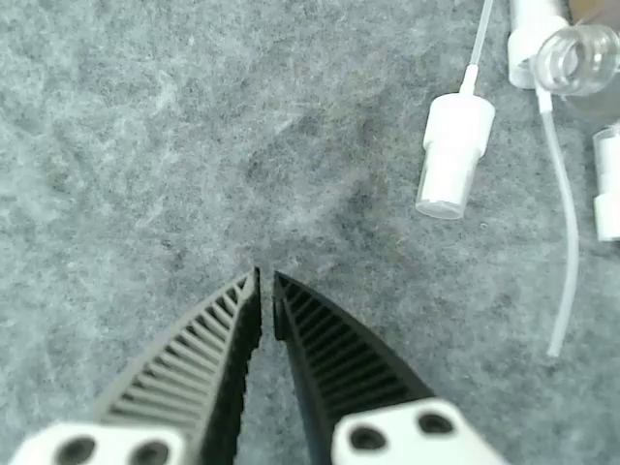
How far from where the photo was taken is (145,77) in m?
0.16

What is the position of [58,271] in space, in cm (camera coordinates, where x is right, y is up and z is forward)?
(-8.4, -1.2, 14.7)

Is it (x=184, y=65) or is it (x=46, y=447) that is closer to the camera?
(x=46, y=447)

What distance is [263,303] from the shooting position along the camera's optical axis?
0.15 metres

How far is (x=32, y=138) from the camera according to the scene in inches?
6.13

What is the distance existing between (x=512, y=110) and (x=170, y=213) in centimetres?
13.4

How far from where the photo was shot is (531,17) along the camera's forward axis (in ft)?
0.55

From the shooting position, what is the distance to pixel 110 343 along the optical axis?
0.14 m

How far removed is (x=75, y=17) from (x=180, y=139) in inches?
2.57

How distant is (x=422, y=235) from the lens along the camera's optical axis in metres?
0.16

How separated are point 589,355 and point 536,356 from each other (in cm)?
2.0

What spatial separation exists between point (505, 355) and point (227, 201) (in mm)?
110

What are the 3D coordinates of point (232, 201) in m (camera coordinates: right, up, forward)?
(-0.027, 0.012, 0.154)

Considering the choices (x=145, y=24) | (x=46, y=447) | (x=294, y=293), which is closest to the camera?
(x=46, y=447)

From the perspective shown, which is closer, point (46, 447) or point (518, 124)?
point (46, 447)

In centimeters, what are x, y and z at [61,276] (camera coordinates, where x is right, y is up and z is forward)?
(-8.3, -1.4, 14.7)

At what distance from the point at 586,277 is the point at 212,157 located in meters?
0.14

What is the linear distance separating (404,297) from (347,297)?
0.066ft

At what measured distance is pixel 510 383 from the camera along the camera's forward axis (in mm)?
148

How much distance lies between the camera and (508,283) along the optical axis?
0.510ft

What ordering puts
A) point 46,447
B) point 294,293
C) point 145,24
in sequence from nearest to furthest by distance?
point 46,447 → point 294,293 → point 145,24

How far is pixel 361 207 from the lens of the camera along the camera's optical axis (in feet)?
0.52
